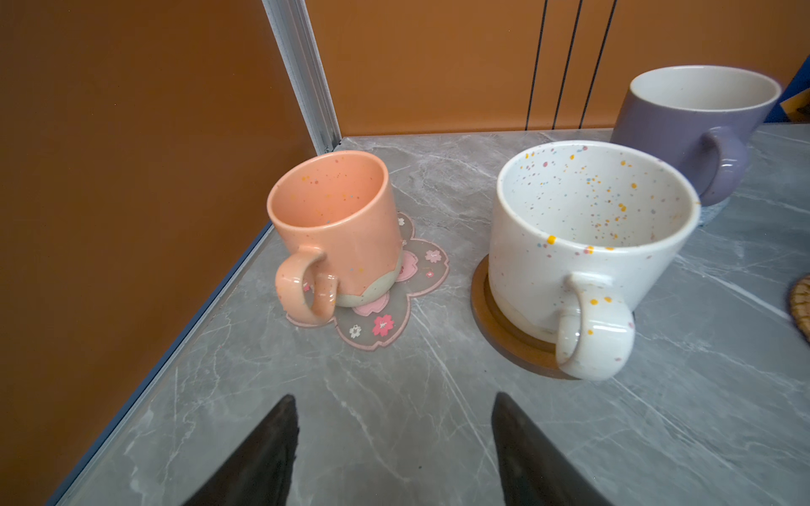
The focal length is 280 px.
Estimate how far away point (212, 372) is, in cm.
22.9
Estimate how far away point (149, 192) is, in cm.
27.1
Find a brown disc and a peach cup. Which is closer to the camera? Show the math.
Brown disc: pixel (486, 315), depth ≈ 21.1 cm
Peach cup: pixel (333, 228), depth ≈ 17.6 cm
Compare the depths: 17.6 < 21.1
Answer: peach cup
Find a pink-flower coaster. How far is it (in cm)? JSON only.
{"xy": [385, 315], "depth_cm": 23.6}
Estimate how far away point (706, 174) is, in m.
0.206
